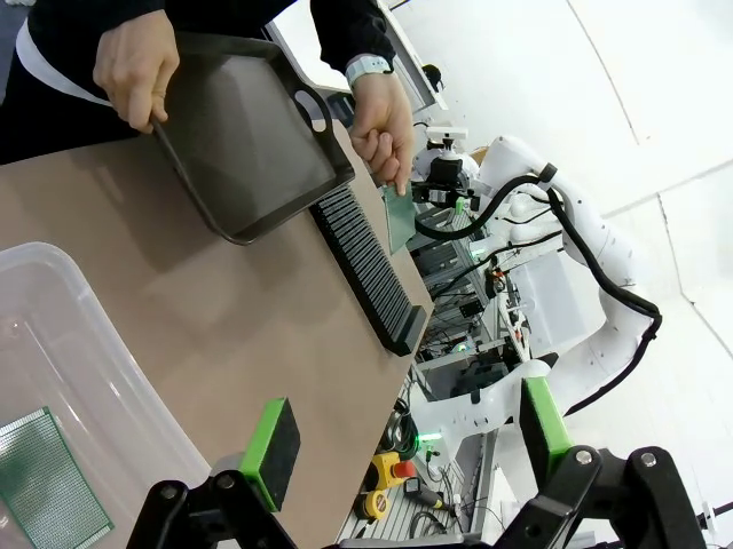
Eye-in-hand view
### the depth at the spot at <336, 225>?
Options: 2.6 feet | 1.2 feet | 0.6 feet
2.6 feet

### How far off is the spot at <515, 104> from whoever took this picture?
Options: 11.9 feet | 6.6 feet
11.9 feet

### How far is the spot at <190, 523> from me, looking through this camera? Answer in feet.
0.3 feet

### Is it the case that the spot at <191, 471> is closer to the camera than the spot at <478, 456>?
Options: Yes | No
Yes

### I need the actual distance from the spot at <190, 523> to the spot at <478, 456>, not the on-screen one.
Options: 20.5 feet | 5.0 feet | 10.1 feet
5.0 feet

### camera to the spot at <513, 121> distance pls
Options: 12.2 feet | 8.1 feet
12.2 feet

